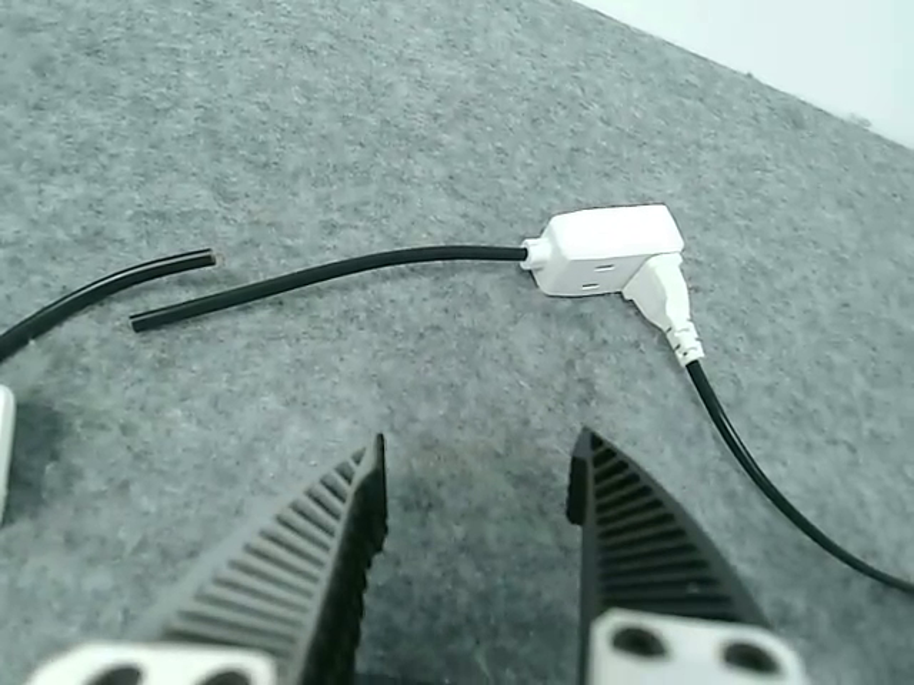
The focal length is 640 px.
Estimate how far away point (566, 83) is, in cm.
25.4
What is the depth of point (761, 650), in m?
0.07
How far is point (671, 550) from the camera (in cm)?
9.3
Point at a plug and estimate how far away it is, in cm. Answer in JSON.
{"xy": [589, 253], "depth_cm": 19.5}
